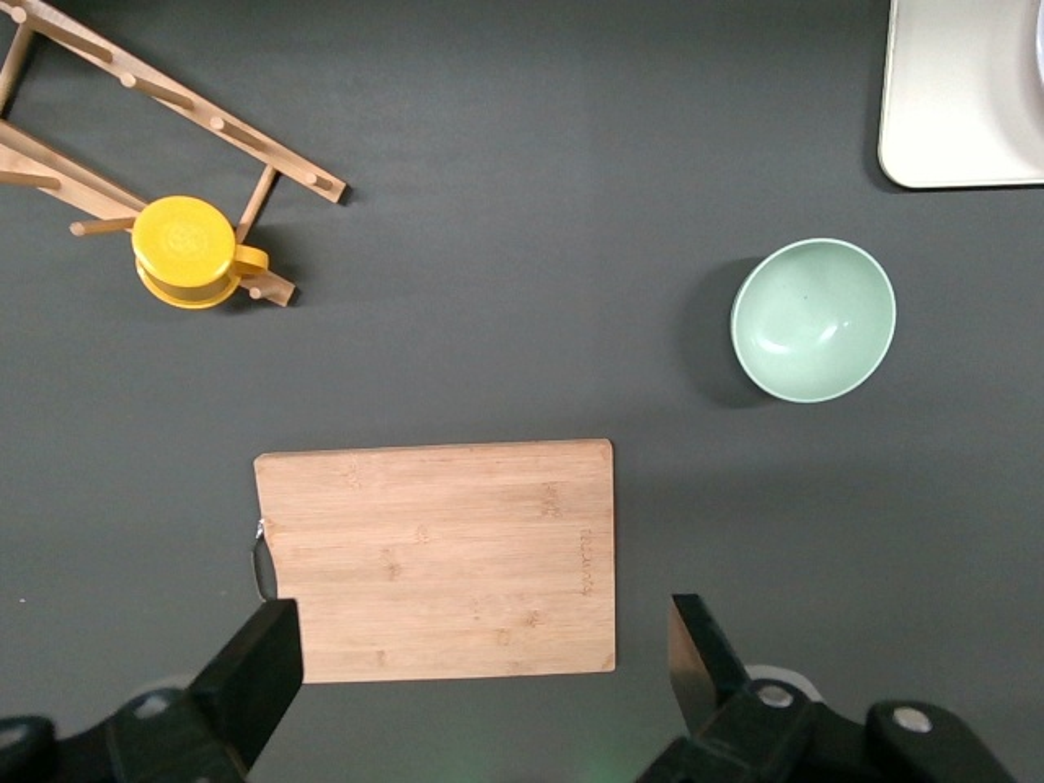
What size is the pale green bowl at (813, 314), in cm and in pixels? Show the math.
Actual size ≈ 13.4 cm
Edge pixels: (754, 380), (875, 259)
Size in pixels = √((875 - 754)² + (380 - 259)²) = 171 px
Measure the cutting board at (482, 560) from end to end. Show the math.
Actual size ≈ 32.3 cm
Edge pixels: (275, 569), (613, 555)
Size in pixels = √((613 - 275)² + (569 - 555)²) = 338 px
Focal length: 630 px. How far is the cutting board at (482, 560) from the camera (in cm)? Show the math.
Distance = focal length · actual size / size in pixels = 630 · 32.3 / 338 = 60.2 cm
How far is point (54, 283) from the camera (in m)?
0.56
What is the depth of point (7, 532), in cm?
60.7
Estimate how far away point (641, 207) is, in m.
0.55
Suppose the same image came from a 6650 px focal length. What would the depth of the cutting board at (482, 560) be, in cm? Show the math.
Distance = focal length · actual size / size in pixels = 6650 · 32.3 / 338 = 635.5 cm
